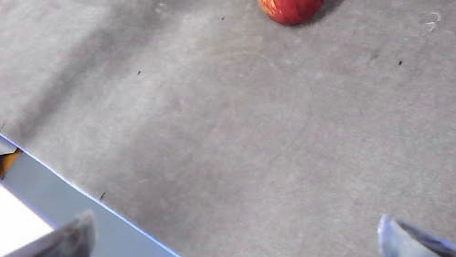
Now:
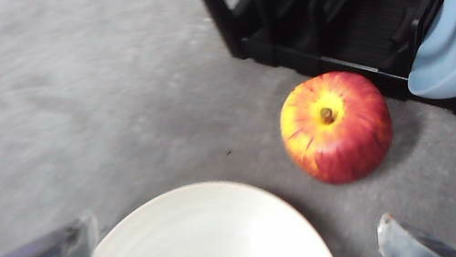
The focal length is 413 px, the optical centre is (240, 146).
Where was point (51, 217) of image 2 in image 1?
[100, 71]
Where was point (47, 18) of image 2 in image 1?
out of view
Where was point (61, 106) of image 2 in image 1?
[101, 2]
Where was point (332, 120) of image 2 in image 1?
out of view
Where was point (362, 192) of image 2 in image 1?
[307, 31]
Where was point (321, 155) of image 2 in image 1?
out of view
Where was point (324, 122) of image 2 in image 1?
out of view
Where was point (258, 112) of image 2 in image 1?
out of view
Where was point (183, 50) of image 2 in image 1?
out of view
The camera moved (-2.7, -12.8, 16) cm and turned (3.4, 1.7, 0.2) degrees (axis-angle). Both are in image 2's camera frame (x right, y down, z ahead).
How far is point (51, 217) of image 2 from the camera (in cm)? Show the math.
In image 1: (100, 71)
Lens distortion: small
With the camera's turn undone = (100, 71) rotated by (-3.4, -1.7, -0.2) degrees = (87, 96)
Parallax in y = 96 - 217 = -121 px
Pixels from centre = 96 - 146 = -50 px
Depth = (focal length * move down - pixels from centre * move ahead) / parallax = (413 * (-12.8) - (-50) * 16) / (-121) = (-5286.4 - (-800)) / (-121) = -4486.4 / (-121) = 37.1 cm
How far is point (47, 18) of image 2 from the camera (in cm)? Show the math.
In image 1: out of view, so can't triangulate
Estimated depth ≈ 53.7 cm
